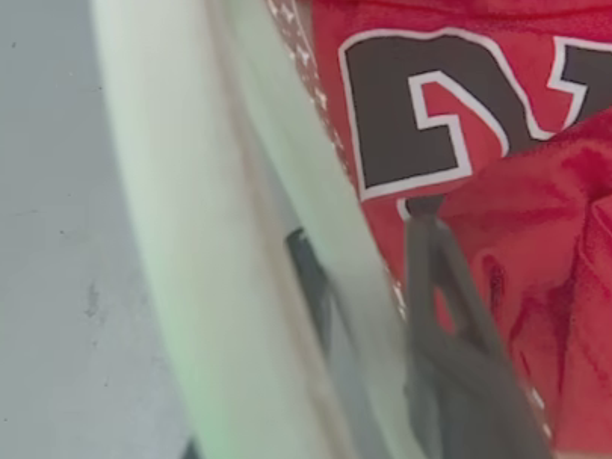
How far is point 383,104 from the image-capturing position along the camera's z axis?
0.702 ft

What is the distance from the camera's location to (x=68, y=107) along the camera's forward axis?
488mm

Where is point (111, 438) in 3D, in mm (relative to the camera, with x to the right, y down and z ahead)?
(-126, 137, 505)

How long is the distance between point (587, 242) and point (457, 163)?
0.049 metres

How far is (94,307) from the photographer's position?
19.58 inches

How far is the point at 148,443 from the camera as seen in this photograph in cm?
50.6

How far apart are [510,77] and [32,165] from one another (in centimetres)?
36.2

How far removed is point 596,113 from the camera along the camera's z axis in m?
0.217

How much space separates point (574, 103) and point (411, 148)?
51mm

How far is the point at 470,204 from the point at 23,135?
0.353 m

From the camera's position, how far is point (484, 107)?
0.701 feet

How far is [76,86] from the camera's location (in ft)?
1.598

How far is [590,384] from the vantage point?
221mm

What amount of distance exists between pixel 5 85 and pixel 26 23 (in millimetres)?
42

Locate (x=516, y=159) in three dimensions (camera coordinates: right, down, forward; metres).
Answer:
(0.065, -0.022, 0.223)

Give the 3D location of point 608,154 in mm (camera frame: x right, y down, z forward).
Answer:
(94, -23, 220)

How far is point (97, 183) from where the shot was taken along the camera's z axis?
49.0 centimetres
